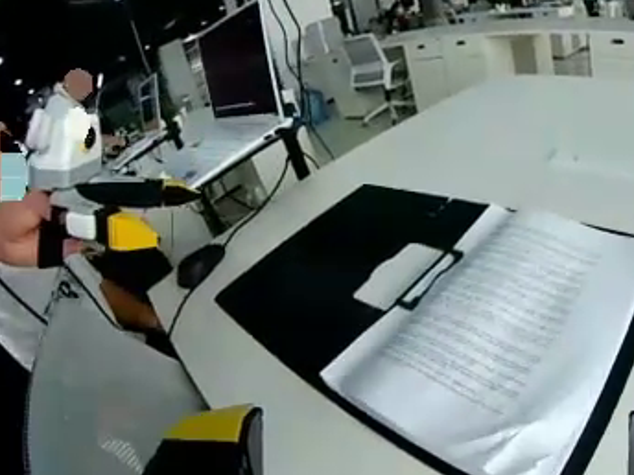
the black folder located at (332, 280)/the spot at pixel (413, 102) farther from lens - The spot at pixel (413, 102).
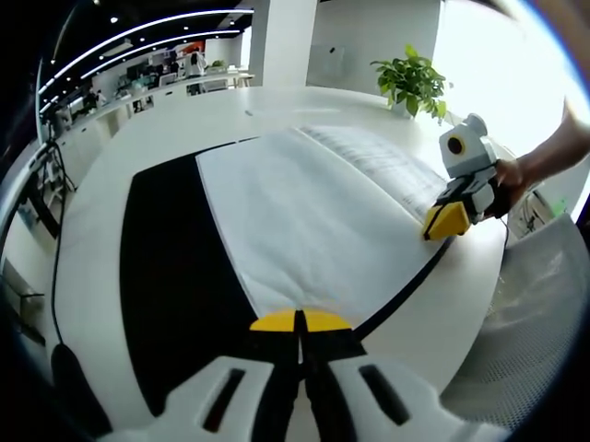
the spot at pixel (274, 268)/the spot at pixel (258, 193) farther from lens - The spot at pixel (258, 193).
